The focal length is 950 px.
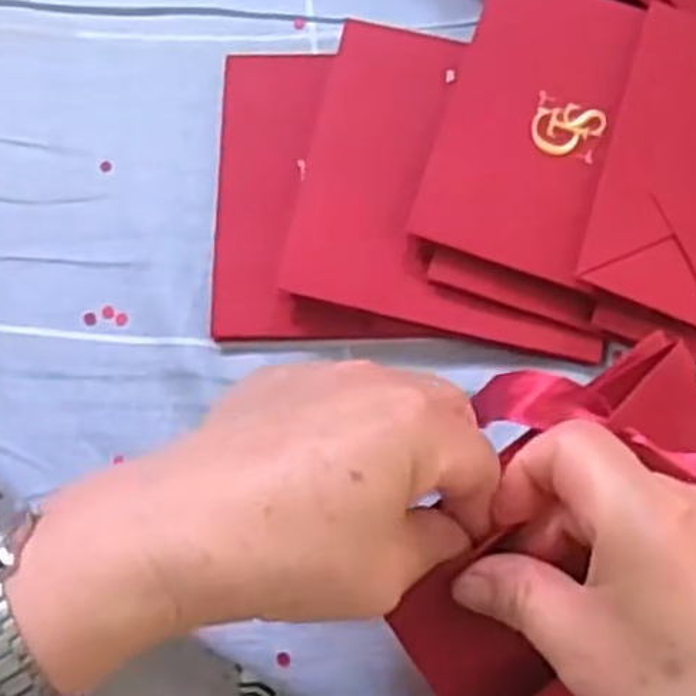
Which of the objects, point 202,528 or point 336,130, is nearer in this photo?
point 202,528

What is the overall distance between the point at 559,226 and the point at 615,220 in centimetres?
2.4

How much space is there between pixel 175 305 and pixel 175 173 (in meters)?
0.063

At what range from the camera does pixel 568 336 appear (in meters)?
0.399

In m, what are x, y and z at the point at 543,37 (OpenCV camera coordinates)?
(0.089, -0.140, 0.418)

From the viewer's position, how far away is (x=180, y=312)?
422 mm

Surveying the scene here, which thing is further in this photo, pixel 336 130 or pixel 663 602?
pixel 336 130

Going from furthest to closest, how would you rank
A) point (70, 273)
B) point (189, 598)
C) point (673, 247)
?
point (70, 273) → point (673, 247) → point (189, 598)

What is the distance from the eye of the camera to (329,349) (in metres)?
0.418

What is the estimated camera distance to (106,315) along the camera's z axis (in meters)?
0.426

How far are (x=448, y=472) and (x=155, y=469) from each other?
3.35 inches

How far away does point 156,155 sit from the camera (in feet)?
1.452

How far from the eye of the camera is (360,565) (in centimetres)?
26.4

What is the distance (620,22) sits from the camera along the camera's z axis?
415 mm

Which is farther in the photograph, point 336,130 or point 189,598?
point 336,130

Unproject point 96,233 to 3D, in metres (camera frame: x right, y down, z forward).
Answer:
(-0.115, -0.053, 0.436)

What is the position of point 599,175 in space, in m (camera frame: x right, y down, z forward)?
(0.108, -0.074, 0.400)

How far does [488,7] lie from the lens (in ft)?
1.387

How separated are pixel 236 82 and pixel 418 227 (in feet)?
0.400

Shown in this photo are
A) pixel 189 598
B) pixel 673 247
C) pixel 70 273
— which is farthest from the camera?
pixel 70 273

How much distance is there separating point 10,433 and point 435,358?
0.184 metres

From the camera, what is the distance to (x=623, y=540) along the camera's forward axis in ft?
0.892

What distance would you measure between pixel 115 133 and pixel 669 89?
25.6 centimetres
